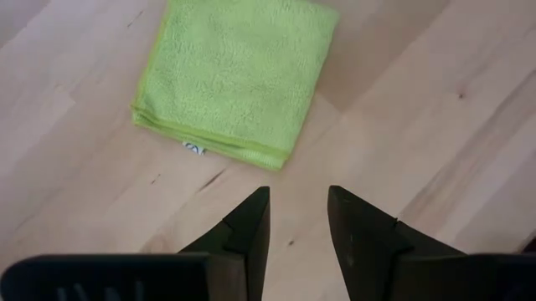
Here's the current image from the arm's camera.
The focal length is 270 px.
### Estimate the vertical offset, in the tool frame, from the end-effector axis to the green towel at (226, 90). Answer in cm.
Up 2.5cm.

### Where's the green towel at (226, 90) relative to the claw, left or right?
Left.

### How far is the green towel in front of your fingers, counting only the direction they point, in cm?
14.8cm.

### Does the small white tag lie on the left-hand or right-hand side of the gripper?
Left.

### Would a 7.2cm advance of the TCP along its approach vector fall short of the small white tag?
Yep.

